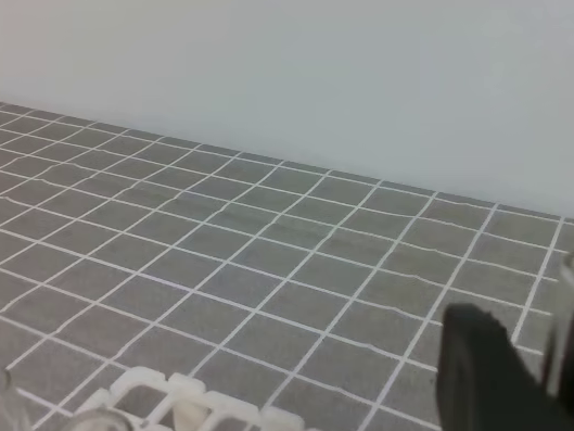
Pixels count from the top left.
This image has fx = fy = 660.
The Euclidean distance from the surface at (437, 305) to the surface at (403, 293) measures 24 mm.
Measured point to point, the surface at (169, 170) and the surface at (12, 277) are 205 mm apart.
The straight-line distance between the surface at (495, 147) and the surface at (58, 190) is 380 mm.
